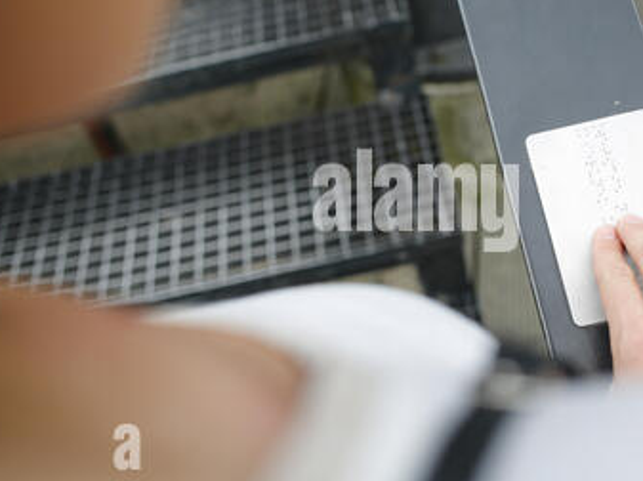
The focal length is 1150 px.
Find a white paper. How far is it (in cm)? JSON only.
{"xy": [601, 193], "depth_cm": 79.2}
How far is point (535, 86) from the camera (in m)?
0.805
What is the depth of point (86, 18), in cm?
54.0
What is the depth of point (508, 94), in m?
0.804
